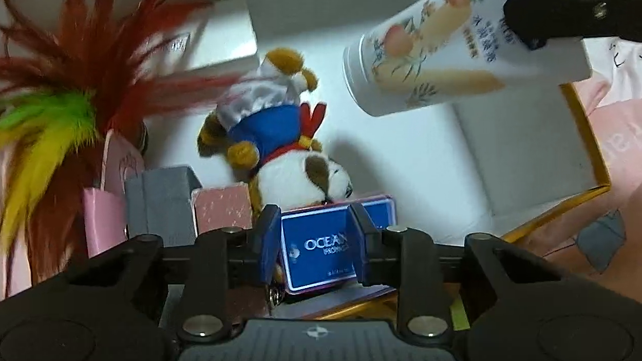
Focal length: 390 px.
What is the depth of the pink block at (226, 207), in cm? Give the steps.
True size: about 2.4 cm
Endpoints: (193, 212), (250, 205)
Size in the image = sqrt((250 - 193)^2 + (212 - 205)^2) = 57 px
Depth = focal length * true size / size in the image = 390 * 2.4 / 57 = 16.4 cm
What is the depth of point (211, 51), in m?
0.239
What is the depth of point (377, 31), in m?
0.181
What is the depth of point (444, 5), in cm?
15.1
